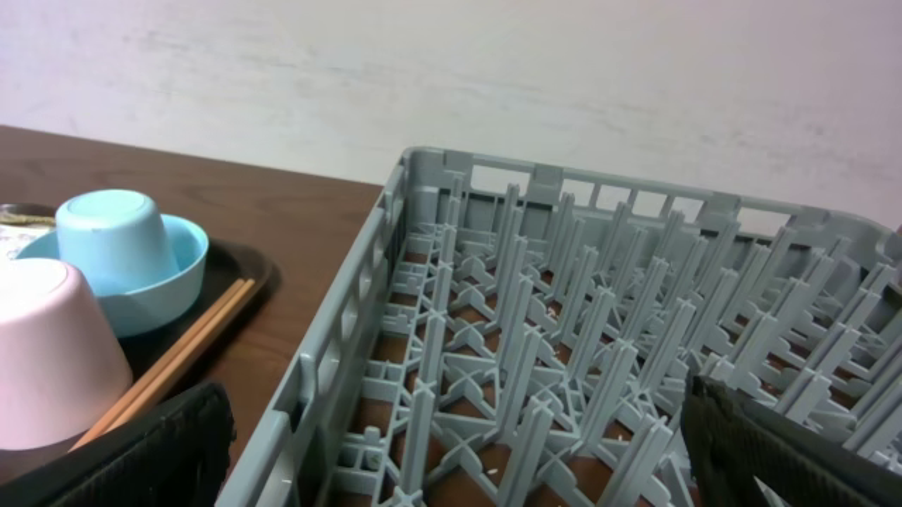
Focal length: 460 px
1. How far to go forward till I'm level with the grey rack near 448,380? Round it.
About 0.18 meters
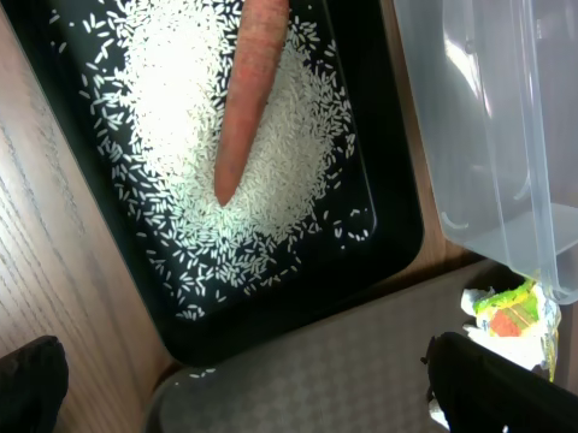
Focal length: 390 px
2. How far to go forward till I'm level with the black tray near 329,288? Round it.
About 0.17 meters
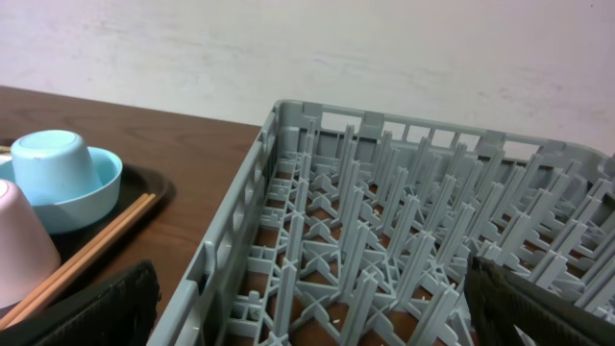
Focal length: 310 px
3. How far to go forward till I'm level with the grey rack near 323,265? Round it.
About 0.16 meters
